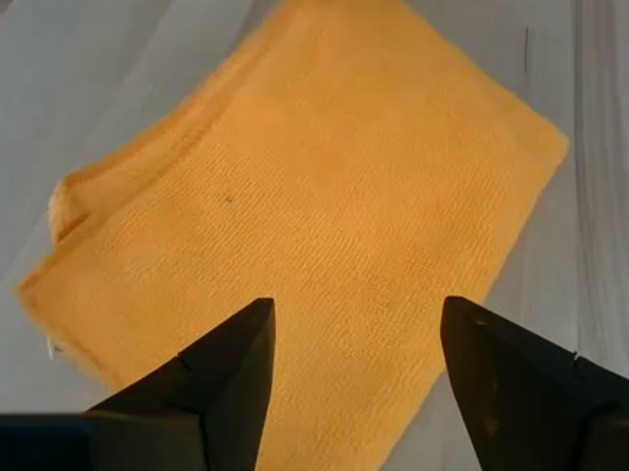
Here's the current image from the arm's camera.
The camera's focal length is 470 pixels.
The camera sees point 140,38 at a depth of twenty-seven centimetres.
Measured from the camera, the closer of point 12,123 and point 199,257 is point 199,257.
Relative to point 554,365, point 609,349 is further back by eleven centimetres.
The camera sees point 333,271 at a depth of nineteen centimetres.
